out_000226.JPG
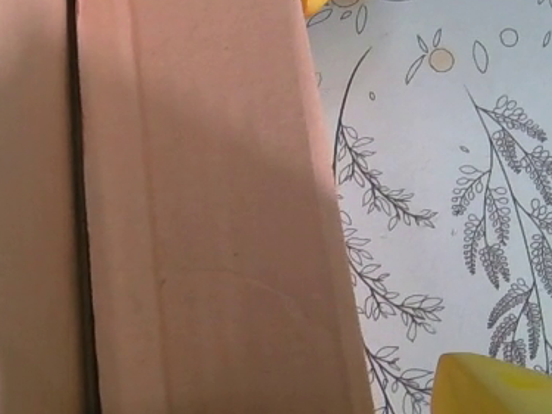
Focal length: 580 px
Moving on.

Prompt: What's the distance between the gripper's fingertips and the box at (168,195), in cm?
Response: Something like 3.6 cm.

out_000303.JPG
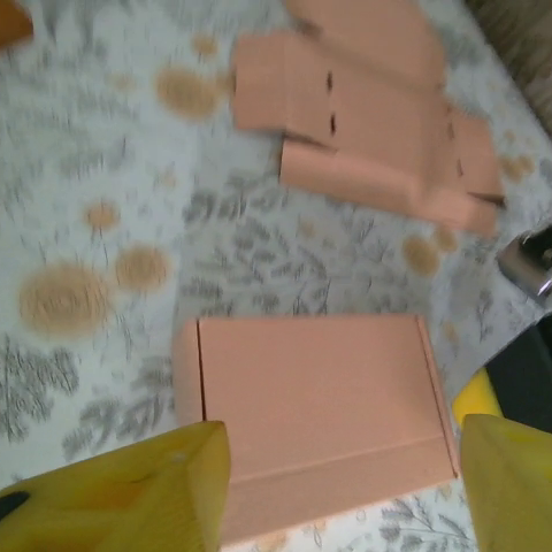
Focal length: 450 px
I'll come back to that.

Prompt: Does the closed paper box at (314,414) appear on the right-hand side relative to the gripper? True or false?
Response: false

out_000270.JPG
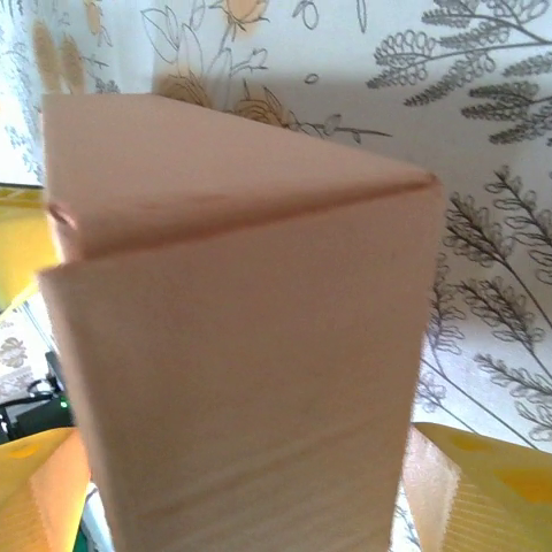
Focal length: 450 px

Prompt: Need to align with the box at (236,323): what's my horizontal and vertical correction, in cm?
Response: 0.2 cm left and 4.0 cm up.

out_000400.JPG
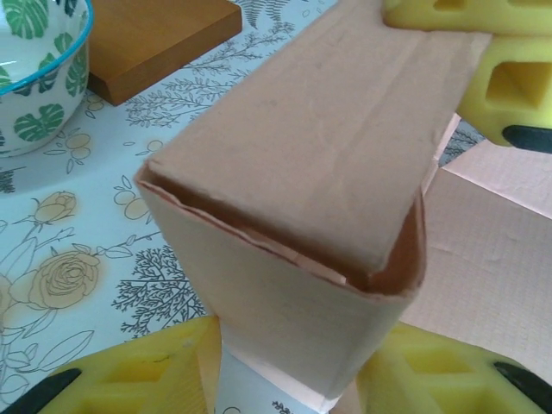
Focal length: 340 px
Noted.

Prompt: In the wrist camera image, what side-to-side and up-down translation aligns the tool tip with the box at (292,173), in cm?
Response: 0.0 cm right and 5.6 cm up, roughly.

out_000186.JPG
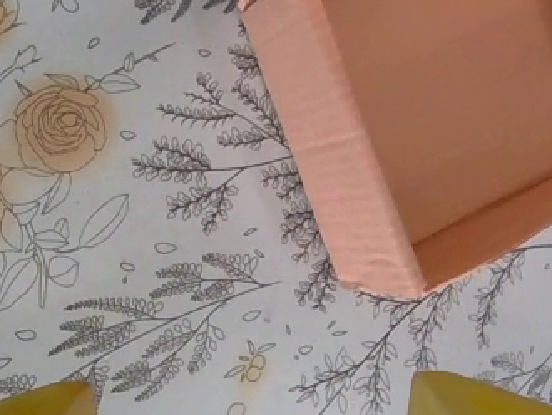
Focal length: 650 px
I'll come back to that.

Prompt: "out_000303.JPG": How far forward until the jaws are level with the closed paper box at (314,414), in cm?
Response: Something like 10.3 cm.

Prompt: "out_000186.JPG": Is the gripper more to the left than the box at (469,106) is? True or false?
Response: true

